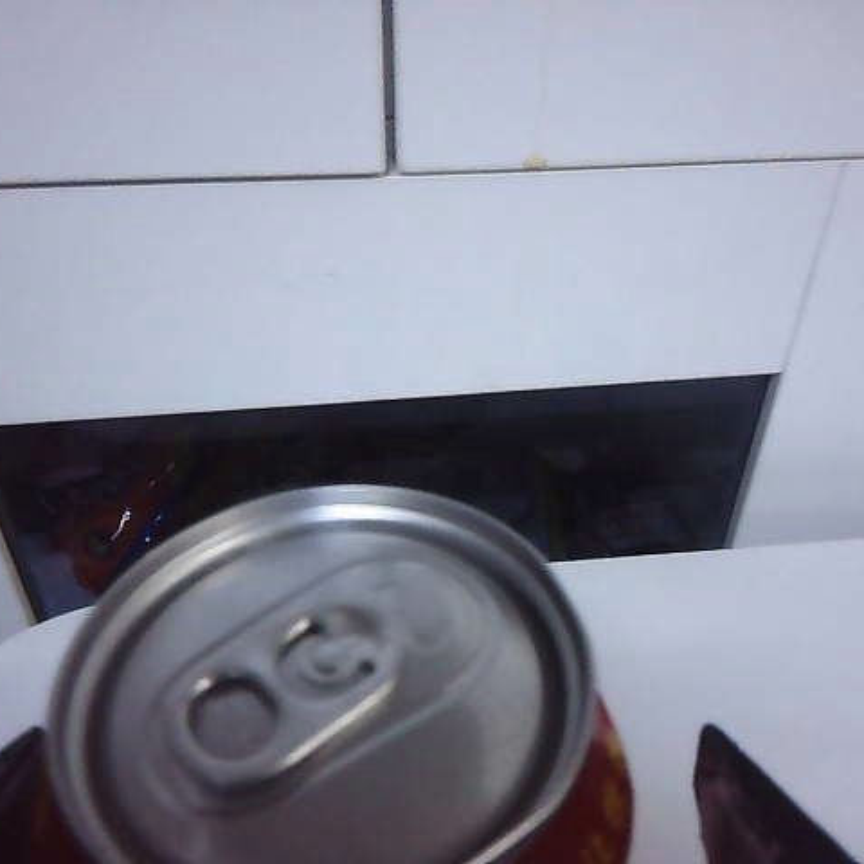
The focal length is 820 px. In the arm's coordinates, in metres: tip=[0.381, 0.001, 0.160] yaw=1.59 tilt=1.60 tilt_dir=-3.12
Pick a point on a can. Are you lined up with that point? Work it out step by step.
Can: at (339, 674)
Spot straight below the gripper: (367, 747)
Gap right in the picture: about -0.001 m
Gap up in the picture: about -0.006 m, ignoring height (the point only appears above the landing spot because of the viewpoint)
Picture right, in the arm's axes = (cos(yaw), sin(yaw)) = (cos(1.59), sin(1.59)) = (-0.019, 1.000)
Picture up, in the arm's axes = (-sin(yaw), cos(yaw)) = (-1.000, -0.019)
Move = gap right * picture right + gap up * picture up = -0.001 * (-0.019, 1.000) + (-0.006) * (-1.000, -0.019) = (0.006, -0.001) m
Goal = tip + move = (0.381, 0.001) + (0.006, -0.001) = (0.387, 0.000) m
Distance to move = sqrt(0.006^2 + (-0.001)^2) = 0.006 m
Lined up (within 0.02 m)? 0.006 < 0.02, so yes
